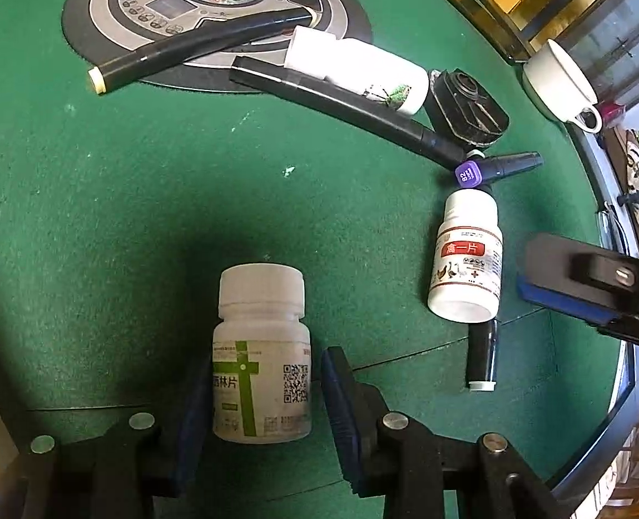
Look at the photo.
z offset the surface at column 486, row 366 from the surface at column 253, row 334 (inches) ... 2.2
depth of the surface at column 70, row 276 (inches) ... 4.3
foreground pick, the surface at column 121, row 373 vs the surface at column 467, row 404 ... surface at column 121, row 373
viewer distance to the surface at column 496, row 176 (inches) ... 7.2
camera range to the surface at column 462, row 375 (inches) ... 6.3
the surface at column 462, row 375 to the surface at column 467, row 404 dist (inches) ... 0.7
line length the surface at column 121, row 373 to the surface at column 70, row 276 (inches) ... 1.7
